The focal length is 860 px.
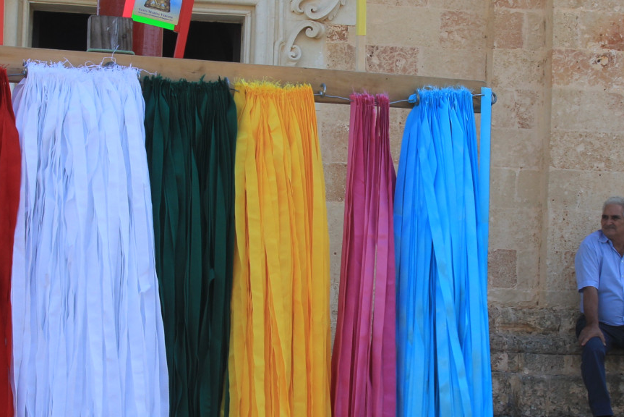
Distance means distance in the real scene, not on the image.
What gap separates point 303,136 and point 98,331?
57 cm

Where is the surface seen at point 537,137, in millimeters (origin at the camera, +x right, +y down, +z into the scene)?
(1563, -492, 6091)

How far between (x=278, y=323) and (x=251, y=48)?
4337 mm

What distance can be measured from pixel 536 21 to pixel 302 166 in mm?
4784

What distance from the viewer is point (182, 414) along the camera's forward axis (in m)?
1.63

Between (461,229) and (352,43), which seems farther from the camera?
(352,43)

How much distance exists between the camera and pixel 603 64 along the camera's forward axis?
6.02 meters

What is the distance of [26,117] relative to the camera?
65.6 inches

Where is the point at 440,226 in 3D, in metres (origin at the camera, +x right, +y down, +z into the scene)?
(0.26, 0.04, 1.78)

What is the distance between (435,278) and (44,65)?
0.89m

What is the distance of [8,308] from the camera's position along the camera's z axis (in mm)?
1595

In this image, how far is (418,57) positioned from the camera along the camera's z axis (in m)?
6.08

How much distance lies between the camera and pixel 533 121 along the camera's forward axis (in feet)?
20.0

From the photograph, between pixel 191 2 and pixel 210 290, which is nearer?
pixel 210 290

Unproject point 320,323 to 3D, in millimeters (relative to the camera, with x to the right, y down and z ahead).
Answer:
(17, 234, 1743)

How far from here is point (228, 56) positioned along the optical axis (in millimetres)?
7297

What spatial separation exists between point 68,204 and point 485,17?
503cm

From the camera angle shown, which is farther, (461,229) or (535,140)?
(535,140)

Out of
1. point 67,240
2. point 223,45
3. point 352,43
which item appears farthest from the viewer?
point 223,45

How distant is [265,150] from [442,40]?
4.59 metres

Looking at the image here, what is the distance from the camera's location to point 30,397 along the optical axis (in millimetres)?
1584

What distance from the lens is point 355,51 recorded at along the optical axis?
5.94 metres

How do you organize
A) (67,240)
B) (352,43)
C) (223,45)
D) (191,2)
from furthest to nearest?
1. (223,45)
2. (352,43)
3. (191,2)
4. (67,240)
